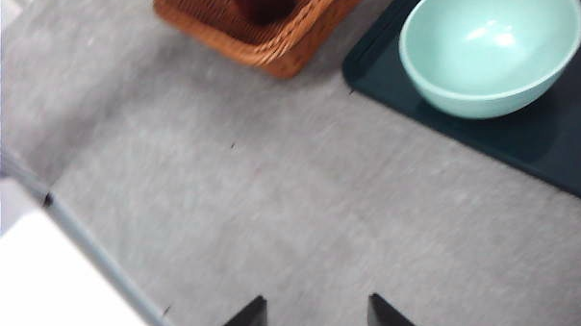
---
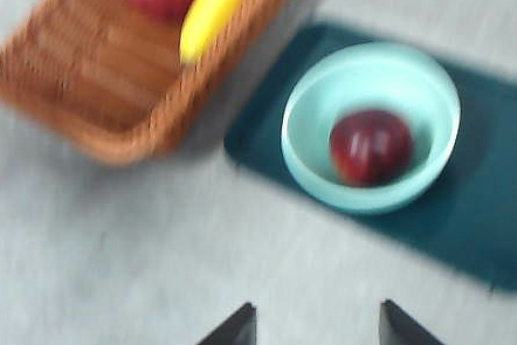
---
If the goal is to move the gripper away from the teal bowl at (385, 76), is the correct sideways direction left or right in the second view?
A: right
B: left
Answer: B
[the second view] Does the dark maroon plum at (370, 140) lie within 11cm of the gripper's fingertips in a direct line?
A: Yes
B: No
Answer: B
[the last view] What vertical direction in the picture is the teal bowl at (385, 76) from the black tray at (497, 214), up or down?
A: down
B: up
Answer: B
